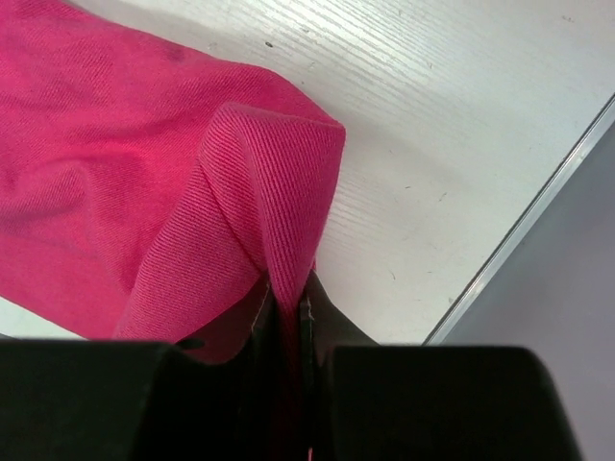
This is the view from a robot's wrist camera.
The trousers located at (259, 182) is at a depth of 11.9 centimeters.
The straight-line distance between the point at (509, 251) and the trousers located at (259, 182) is 22.1 centimeters.
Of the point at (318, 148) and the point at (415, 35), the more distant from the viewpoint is the point at (415, 35).
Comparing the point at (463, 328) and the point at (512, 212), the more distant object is the point at (463, 328).
